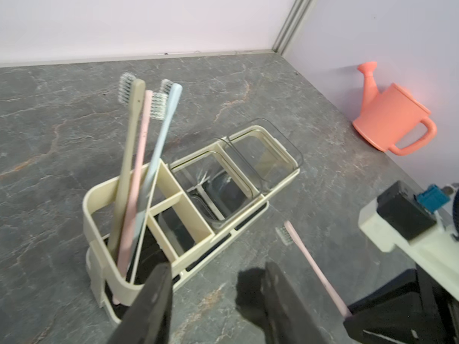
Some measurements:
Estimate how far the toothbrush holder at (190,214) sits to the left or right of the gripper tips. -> Left by 1.8 cm
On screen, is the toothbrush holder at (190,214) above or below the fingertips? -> Above
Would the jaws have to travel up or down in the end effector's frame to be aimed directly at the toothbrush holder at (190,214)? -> Down
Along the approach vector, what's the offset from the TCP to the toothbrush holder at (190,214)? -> 9.9 cm
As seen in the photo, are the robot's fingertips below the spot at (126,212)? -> Yes
